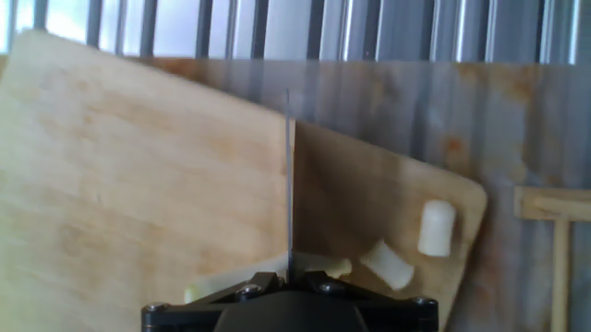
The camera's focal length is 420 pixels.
Depth reading at the spot at pixel 562,278? Reply in plain English.
Answer: It's 0.286 m away.
The board at 138,166 — depth? Reply in plain English.
Answer: Looks like 0.284 m.
If I'm looking through this camera, how far away is the spot at pixel 337,200? Reply in plain English.
Answer: Somewhere near 0.280 m.
Looking at this photo, what's the depth of the spot at pixel 59,26? Reply in plain English.
Answer: Its depth is about 0.304 m.
